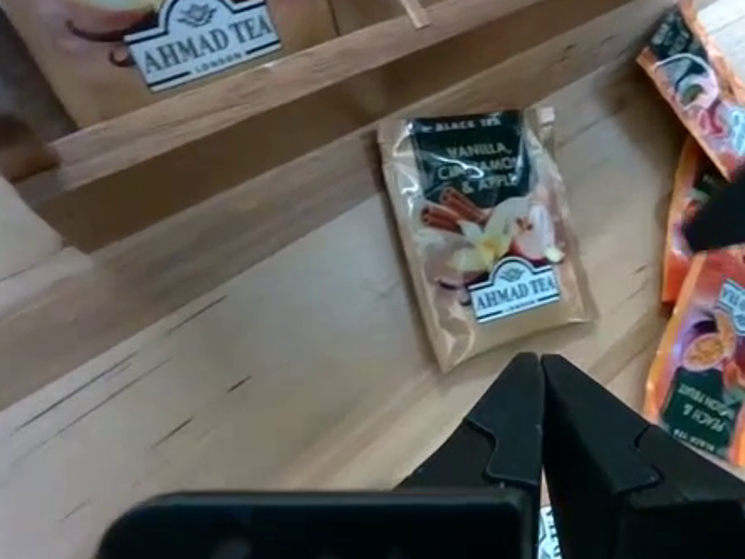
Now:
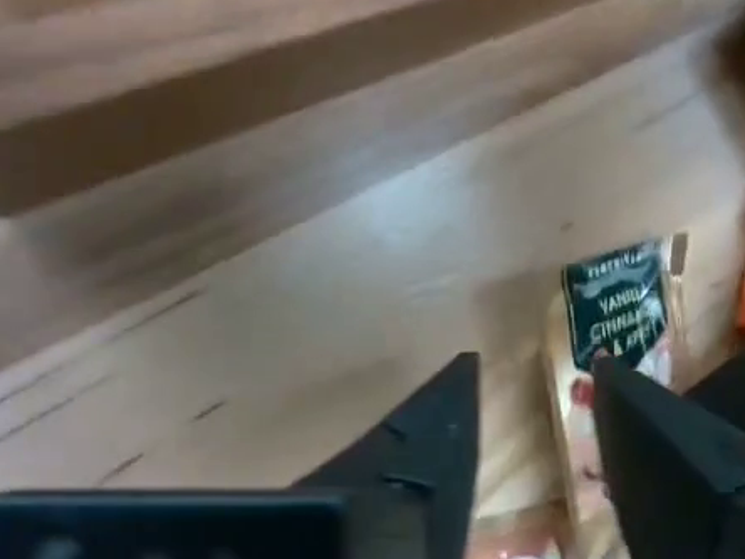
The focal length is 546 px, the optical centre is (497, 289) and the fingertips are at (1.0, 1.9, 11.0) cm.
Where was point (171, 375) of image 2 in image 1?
[209, 359]
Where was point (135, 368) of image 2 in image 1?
[183, 354]
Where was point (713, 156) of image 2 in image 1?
[624, 163]
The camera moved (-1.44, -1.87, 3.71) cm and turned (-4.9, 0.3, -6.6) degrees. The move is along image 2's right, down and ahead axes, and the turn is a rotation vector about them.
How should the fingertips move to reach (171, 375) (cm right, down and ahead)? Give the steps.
Same point in image 1: (209, 359)
Lens distortion: small
Without the rotation = (209, 359) rotated by (4.9, -0.3, 6.6) degrees = (203, 279)
Parallax in y = 279 - 375 = -96 px
Pixels from centre = 279 - 289 = -10 px
Depth = (focal length × move down - pixels from centre × move ahead) / parallax = (546 × (-1.87) - (-10) × 3.71) / (-96) = (-1021.02 - (-37.1)) / (-96) = -983.92 / (-96) = 10.2 cm
Right of the camera = (x - centre x) × depth / focal length = (171 - 497) × 10.2 / 546 = -6.1 cm
Down from the camera = (y - centre y) × depth / focal length = (375 - 289) × 10.2 / 546 = 1.6 cm
From the fingertips = (right, down, depth) - fingertips = (-6.1, 1.6, 10.2) - (1.0, 1.9, 11.0) = (-7.1, -0.3, -0.8) cm
Between the fingers? no
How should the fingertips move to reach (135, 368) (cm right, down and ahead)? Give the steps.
Same point in image 1: (183, 354)
Lens distortion: small
Without the rotation = (183, 354) rotated by (4.9, -0.3, 6.6) degrees = (178, 271)
Parallax in y = 271 - 368 = -97 px
Pixels from centre = 271 - 289 = -18 px
Depth = (focal length × move down - pixels from centre × move ahead) / parallax = (546 × (-1.87) - (-18) × 3.71) / (-97) = (-1021.02 - (-66.78)) / (-97) = -954.24 / (-97) = 9.8 cm
Right of the camera = (x - centre x) × depth / focal length = (135 - 497) × 9.8 / 546 = -6.5 cm
Down from the camera = (y - centre y) × depth / focal length = (368 - 289) × 9.8 / 546 = 1.4 cm
From the fingertips = (right, down, depth) - fingertips = (-6.5, 1.4, 9.8) - (1.0, 1.9, 11.0) = (-7.5, -0.5, -1.2) cm
Between the fingers? no
